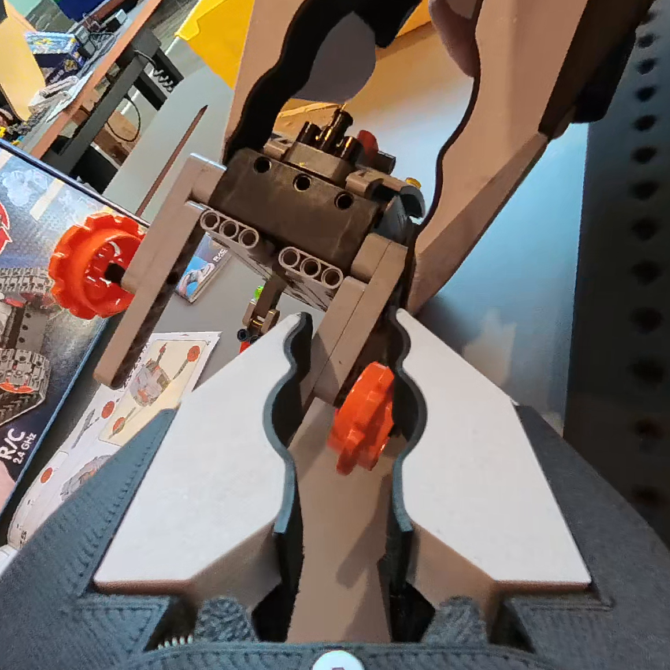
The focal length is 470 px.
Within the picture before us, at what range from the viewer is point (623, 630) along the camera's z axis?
5.5 centimetres

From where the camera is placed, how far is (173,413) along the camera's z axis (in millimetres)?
94

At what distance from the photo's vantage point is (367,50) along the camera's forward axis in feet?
0.60

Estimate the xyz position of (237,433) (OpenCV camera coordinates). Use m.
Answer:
(-0.018, 0.019, 0.088)

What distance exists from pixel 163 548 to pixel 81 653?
0.01 meters

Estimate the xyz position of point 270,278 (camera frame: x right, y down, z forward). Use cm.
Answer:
(-2.4, -2.0, 17.6)

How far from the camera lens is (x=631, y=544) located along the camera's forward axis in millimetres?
65

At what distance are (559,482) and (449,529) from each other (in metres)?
0.02

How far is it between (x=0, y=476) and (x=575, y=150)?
1.431 ft

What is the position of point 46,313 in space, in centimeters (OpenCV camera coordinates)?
(-23.5, -1.5, 39.3)

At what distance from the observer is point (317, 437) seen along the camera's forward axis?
9.66 inches

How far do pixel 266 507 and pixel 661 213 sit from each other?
195mm

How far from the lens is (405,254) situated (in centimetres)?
14.7

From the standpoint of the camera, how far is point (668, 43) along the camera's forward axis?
23.2 centimetres

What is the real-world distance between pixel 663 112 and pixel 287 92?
0.567 ft

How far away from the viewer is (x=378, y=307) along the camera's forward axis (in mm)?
146

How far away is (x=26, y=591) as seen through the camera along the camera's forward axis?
0.06 metres
